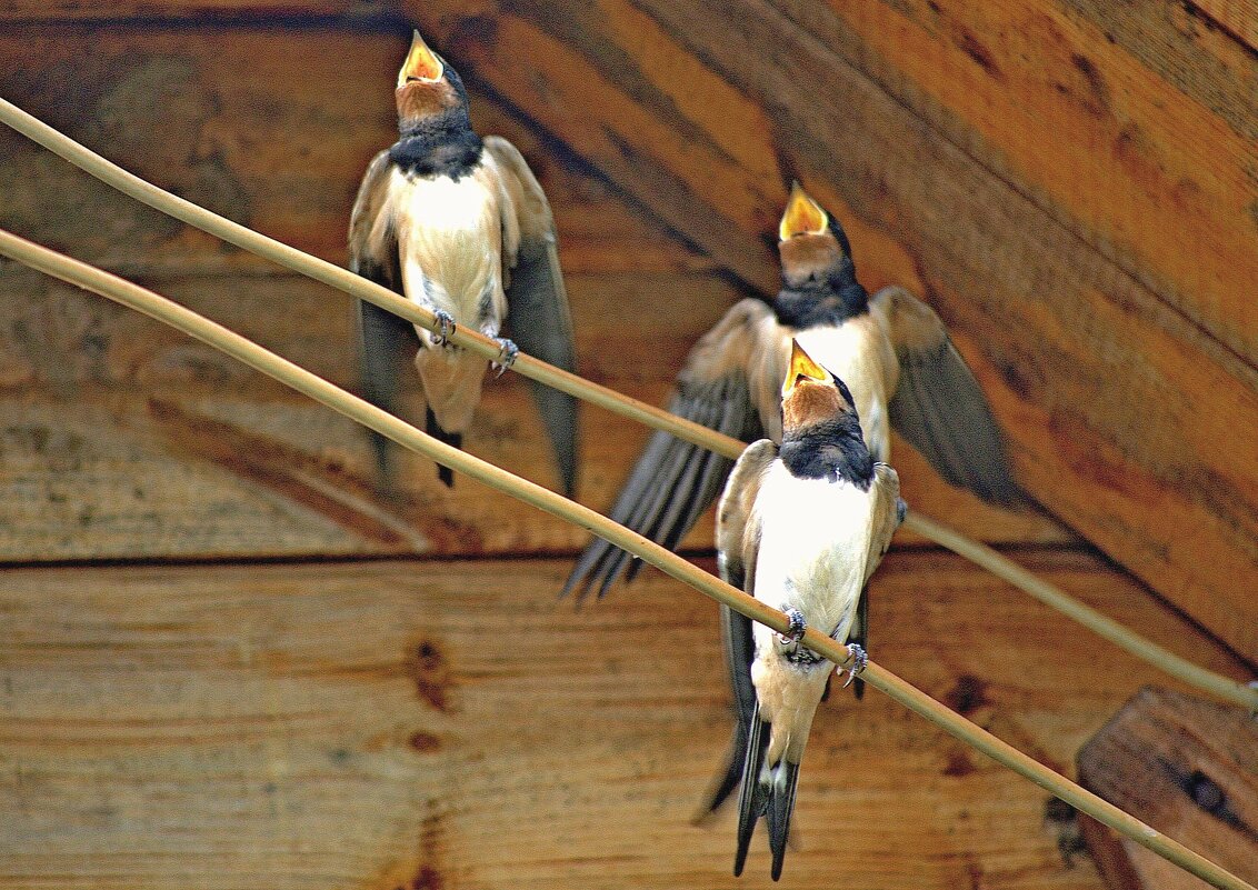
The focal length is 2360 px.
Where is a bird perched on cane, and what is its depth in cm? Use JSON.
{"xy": [797, 572], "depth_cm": 67.2}
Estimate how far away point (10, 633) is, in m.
0.765
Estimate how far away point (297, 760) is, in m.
0.760
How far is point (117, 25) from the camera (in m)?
0.790
